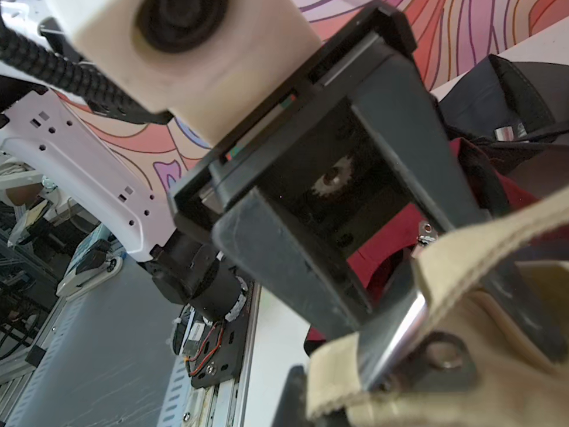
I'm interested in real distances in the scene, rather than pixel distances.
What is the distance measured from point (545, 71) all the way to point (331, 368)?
0.463 meters

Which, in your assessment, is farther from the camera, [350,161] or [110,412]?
[110,412]

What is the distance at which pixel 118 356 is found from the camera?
0.665 metres

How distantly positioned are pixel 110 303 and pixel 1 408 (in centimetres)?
23.2

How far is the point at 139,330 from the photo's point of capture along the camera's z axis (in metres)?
0.675

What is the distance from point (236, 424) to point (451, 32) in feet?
1.983

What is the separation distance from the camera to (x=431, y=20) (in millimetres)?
595

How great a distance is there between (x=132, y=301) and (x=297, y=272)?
2.285ft

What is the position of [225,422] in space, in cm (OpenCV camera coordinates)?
(-6.0, 20.3, 45.7)

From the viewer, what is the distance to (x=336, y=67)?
0.129 m

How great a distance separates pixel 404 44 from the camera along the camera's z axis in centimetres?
12.9

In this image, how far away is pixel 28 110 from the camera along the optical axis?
1.278ft

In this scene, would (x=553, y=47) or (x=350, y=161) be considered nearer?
(x=350, y=161)

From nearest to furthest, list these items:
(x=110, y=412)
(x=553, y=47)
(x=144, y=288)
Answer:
(x=553, y=47) → (x=110, y=412) → (x=144, y=288)

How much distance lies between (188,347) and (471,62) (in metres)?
0.607

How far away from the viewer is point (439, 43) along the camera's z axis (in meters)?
0.616

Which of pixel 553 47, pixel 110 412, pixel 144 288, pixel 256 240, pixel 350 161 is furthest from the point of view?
pixel 144 288

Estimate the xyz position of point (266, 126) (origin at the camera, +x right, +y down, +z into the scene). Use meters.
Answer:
(-0.006, -0.028, 0.134)

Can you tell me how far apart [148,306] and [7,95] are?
0.412 meters

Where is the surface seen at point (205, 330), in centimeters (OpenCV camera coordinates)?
(-10.1, 14.0, 55.6)

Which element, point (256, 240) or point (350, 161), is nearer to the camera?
point (256, 240)

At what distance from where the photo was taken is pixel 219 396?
1.589 feet

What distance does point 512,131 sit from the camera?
0.422 meters
